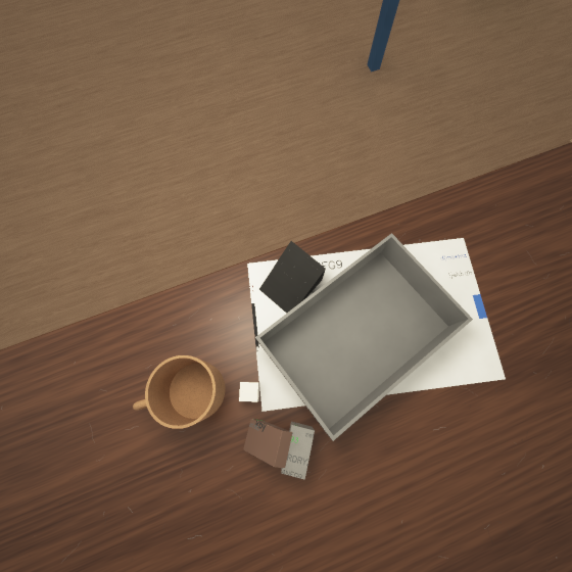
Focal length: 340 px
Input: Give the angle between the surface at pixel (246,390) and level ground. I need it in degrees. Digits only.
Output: 0
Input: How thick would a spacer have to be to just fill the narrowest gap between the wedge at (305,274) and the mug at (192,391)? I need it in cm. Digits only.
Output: 14
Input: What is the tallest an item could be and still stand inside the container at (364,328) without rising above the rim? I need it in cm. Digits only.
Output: 7
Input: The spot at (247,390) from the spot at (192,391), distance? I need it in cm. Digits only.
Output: 9
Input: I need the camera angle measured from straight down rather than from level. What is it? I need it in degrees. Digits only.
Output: 17
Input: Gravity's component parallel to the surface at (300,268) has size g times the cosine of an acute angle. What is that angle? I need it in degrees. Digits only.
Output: 53
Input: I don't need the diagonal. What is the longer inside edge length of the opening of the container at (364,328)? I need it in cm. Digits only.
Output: 26
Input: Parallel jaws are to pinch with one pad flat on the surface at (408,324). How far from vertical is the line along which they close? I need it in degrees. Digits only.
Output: 0
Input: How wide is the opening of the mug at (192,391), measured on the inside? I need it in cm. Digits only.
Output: 9
